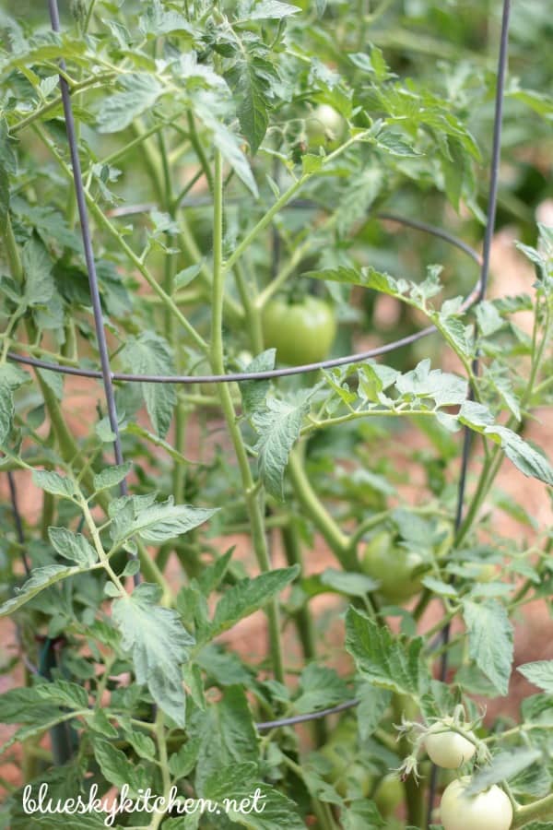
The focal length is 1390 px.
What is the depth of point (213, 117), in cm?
73.4
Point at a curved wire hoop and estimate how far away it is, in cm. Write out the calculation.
Location: (284, 372)
Edge pixels: (15, 361), (479, 279)
Apparent size = √((479 - 15)² + (361 - 279)²) = 471 px
Real size ≈ 31.3 cm
Distance = focal length × real size / apparent size = 1390 × 31.3 / 471 = 92.4 cm
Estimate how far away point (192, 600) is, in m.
0.963
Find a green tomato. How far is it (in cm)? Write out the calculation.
Location: (299, 329)
Edge pixels: (263, 322), (334, 337)
Apparent size = √((334 - 263)² + (337 - 322)²) = 73 px
Real size ≈ 6.3 cm
Distance = focal length × real size / apparent size = 1390 × 6.3 / 73 = 120.0 cm
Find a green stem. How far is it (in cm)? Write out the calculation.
Location: (229, 412)
Edge pixels: (215, 154), (281, 681)
Apparent size = √((281 - 215)² + (681 - 154)²) = 531 px
Real size ≈ 35.6 cm
Distance = focal length × real size / apparent size = 1390 × 35.6 / 531 = 93.2 cm
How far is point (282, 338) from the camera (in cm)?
121.5
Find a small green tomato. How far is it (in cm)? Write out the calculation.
Location: (448, 745)
Edge pixels: (429, 729), (465, 762)
Apparent size = √((465 - 429)² + (762 - 729)²) = 49 px
Real size ≈ 3.0 cm
Distance = focal length × real size / apparent size = 1390 × 3.0 / 49 = 85.1 cm
